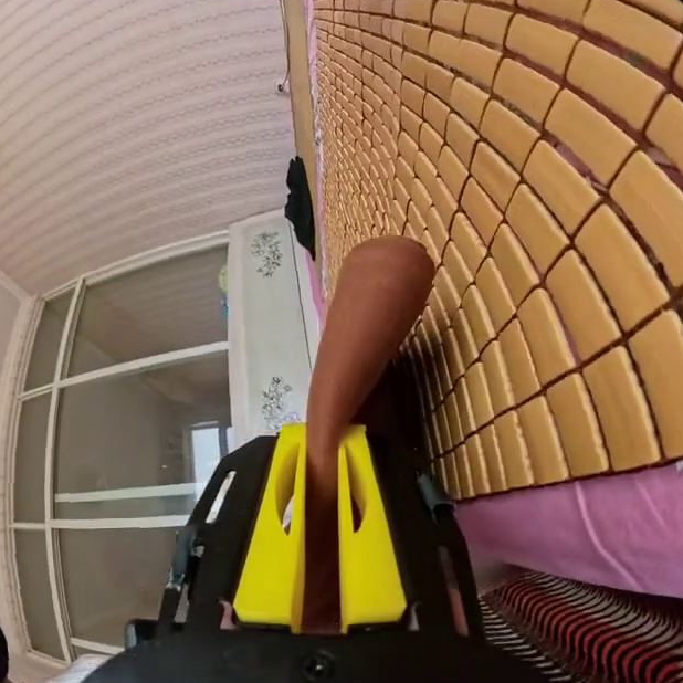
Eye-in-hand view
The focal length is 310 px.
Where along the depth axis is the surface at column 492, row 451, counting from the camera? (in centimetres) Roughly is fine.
16 centimetres
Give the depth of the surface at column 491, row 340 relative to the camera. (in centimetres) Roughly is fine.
16 centimetres
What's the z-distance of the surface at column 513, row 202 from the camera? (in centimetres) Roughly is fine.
12 centimetres
